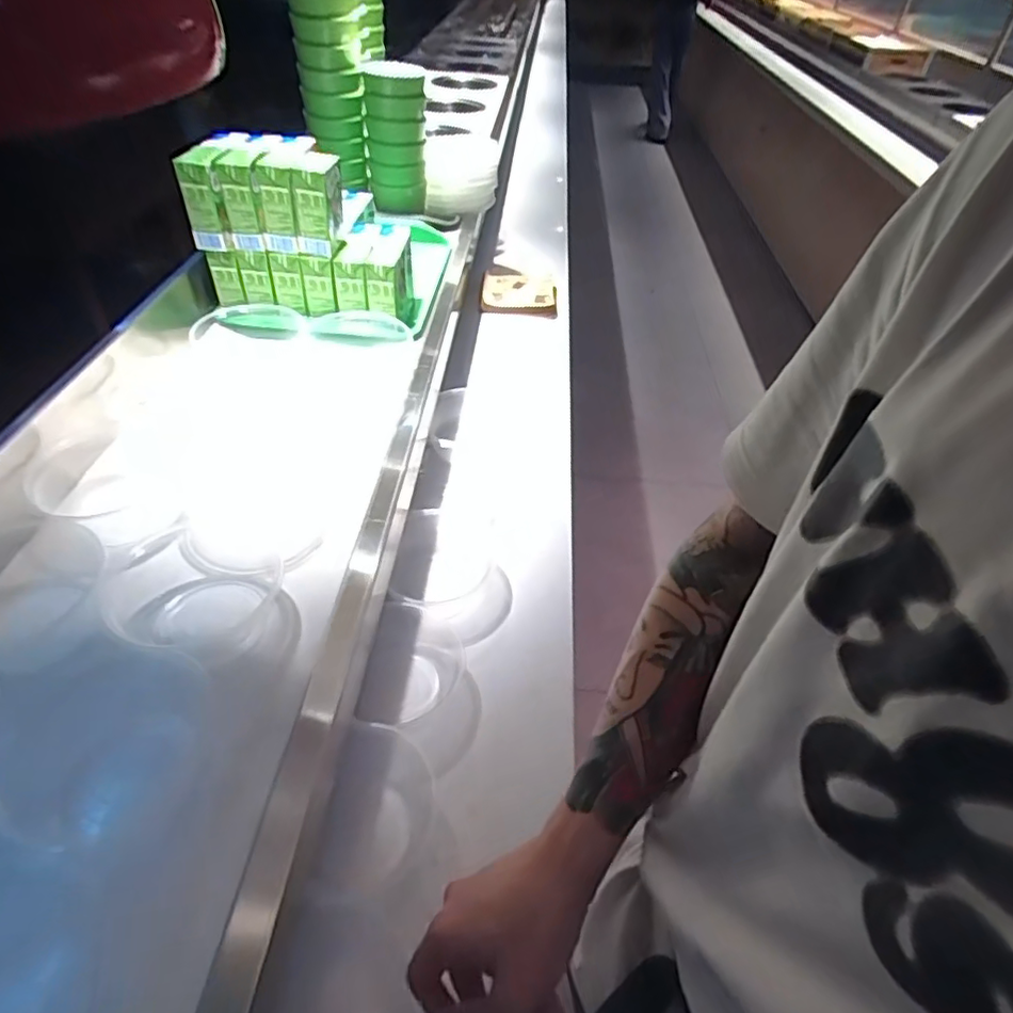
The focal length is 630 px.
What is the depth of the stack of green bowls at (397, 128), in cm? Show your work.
Edges: (392, 60), (398, 214)
Physical span ≈ 26.7 cm
Apparent span = √((398 − 392)² + (214 − 60)²) = 154 px
Depth = focal length × physical span ÷ apparent span = 630 × 26.7 ÷ 154 = 109.2 cm
